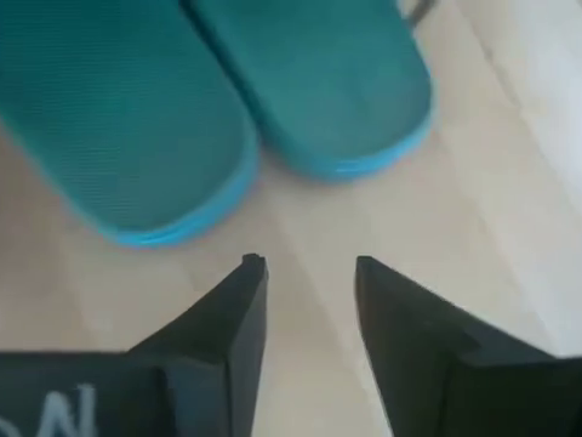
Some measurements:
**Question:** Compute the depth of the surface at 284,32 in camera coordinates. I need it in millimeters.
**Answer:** 173 millimeters

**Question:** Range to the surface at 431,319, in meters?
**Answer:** 0.074 meters

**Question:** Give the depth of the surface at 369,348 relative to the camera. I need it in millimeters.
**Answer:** 96 millimeters

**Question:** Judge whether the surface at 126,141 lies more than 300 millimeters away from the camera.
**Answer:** no

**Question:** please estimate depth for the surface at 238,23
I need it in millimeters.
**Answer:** 170 millimeters

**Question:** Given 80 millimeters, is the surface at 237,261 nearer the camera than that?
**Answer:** no

